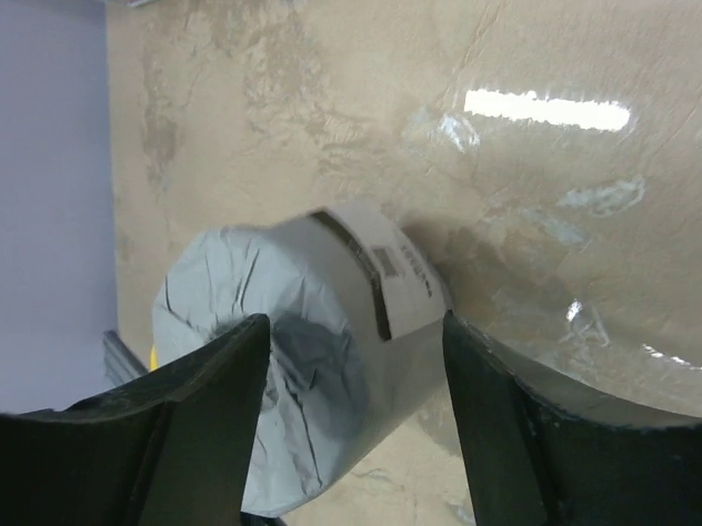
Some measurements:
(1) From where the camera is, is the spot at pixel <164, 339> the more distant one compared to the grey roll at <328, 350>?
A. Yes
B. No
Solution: A.
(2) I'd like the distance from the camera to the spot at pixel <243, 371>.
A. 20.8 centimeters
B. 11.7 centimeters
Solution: B.
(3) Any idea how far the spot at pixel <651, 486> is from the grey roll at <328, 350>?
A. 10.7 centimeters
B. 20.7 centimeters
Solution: A.
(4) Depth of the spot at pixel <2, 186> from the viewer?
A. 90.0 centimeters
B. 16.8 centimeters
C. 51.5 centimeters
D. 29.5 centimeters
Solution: C.
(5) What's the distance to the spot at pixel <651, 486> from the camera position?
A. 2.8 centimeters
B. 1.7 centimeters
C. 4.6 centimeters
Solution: C.
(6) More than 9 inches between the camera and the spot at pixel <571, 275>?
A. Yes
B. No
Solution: B.
